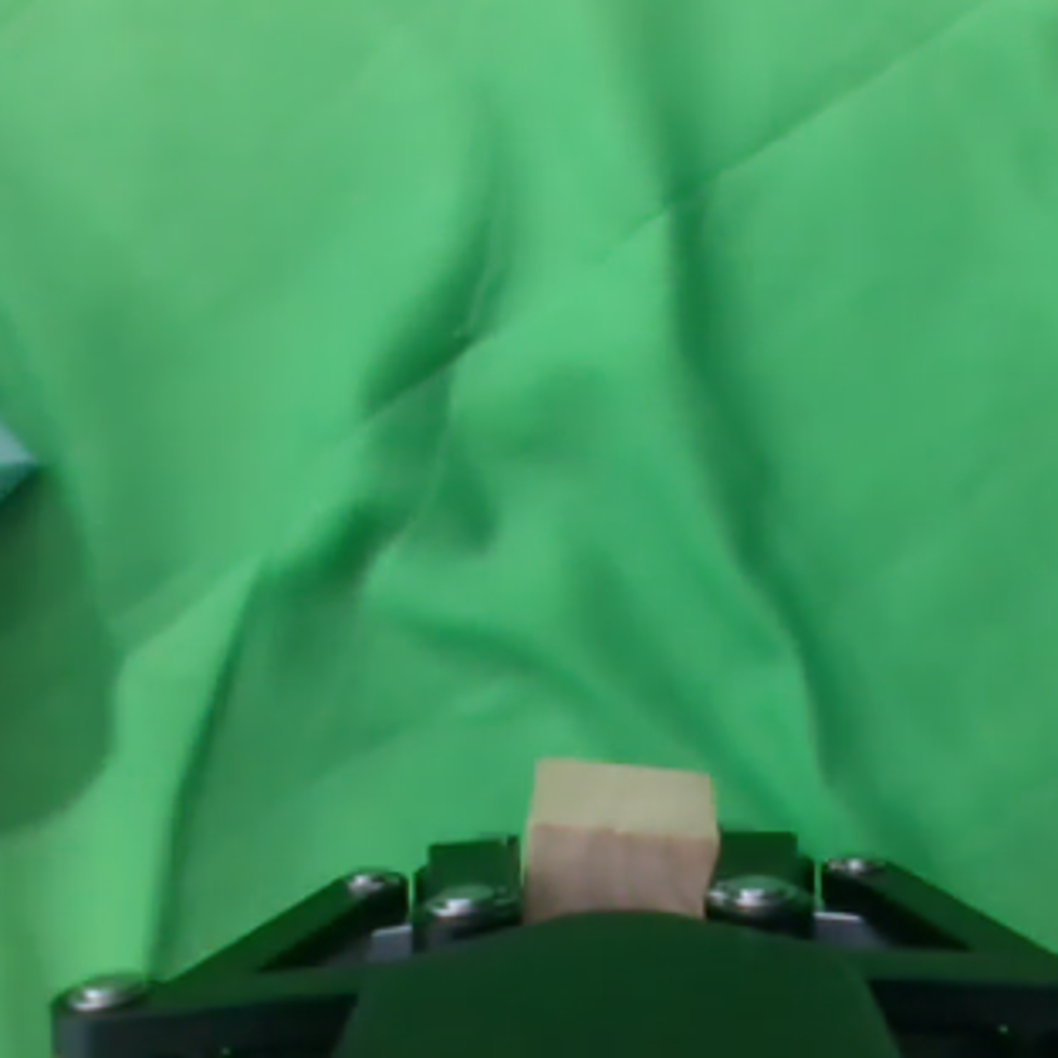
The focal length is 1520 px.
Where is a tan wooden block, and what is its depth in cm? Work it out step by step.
Location: (623, 819)
Edges: (525, 841), (718, 841)
Size in the image = 718 − 525 = 193 px
Real size ≈ 1.8 cm
Distance = focal length × real size / size in the image = 1520 × 1.8 / 193 = 14.2 cm
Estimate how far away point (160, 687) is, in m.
0.340
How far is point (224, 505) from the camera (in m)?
0.337
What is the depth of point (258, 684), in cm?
33.8
